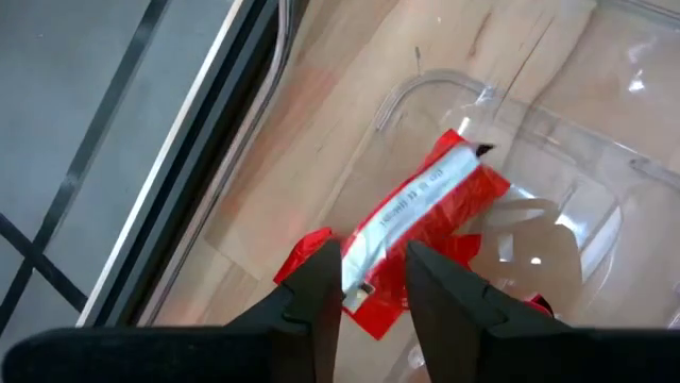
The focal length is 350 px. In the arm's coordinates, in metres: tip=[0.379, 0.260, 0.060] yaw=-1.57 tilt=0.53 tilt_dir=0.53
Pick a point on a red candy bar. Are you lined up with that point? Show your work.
Red candy bar: at (425, 228)
Where the gripper would land: (380, 252)
Gap right in the picture ≈ 0.015 m
Gap up in the picture ≈ 0.009 m
Picture right, in the arm's axes = (cos(yaw), sin(yaw)) = (cos(-1.57), sin(-1.57)) = (0.001, -1.000)
Picture up, in the arm's axes = (-sin(yaw), cos(yaw)) = (1.000, 0.001)
Move = gap right * picture right + gap up * picture up = 0.015 * (0.001, -1.000) + 0.009 * (1.000, 0.001) = (0.009, -0.015) m
Goal = tip + move = (0.379, 0.260) + (0.009, -0.015) = (0.388, 0.245) m
Distance to move = sqrt(0.009^2 + (-0.015)^2) = 0.017 m
Lined up (within 0.02 m)? 0.017 < 0.02, so yes
